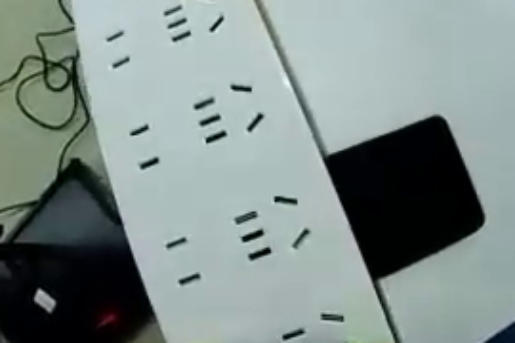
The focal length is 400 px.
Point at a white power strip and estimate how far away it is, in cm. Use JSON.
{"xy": [248, 260], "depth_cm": 12.8}
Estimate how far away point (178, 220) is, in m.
0.131
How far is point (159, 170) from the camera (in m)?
0.134
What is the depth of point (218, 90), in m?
0.139
